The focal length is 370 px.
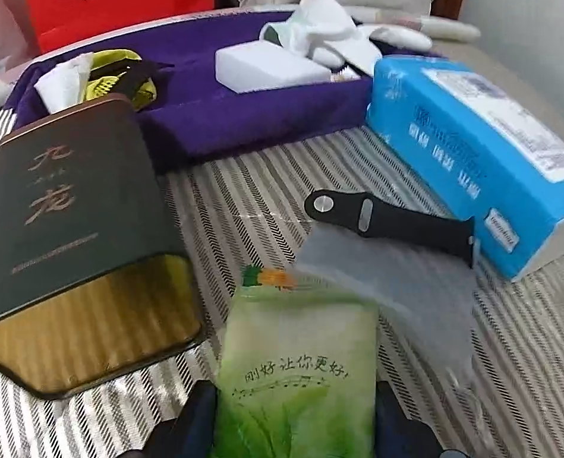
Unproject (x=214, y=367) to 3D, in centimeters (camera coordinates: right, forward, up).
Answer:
(-2.8, 13.7, -5.5)

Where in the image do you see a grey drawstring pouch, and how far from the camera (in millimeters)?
(393, 281), 169 millimeters

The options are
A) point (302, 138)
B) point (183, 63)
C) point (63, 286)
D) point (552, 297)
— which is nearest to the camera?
point (63, 286)

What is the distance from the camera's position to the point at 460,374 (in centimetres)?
13.9

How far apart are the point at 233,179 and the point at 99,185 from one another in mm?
106

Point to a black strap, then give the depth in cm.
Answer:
[393, 226], 18.4 cm

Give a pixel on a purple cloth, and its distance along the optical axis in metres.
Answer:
(238, 116), 0.210 metres

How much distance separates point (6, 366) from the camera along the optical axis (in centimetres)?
9.2

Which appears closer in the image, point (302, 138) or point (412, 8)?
point (302, 138)

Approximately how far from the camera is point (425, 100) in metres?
0.194

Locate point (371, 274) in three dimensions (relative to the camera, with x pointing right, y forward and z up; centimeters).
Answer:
(4.3, 17.0, -2.1)

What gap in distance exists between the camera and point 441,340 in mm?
150

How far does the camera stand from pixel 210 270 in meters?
0.170

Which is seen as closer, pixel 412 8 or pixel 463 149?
pixel 463 149

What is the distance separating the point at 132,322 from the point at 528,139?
214mm

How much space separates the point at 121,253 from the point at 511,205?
17.0 centimetres

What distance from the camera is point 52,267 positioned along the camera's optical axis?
0.297 feet

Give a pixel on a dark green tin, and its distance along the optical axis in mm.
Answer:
(78, 239), 97 mm

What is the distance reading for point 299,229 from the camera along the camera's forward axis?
0.190m

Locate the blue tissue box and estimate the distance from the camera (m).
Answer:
(482, 157), 0.166 m

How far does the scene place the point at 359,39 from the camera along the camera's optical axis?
29.1cm

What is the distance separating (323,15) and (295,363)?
310mm

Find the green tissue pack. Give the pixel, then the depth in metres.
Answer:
(298, 407), 0.097 metres
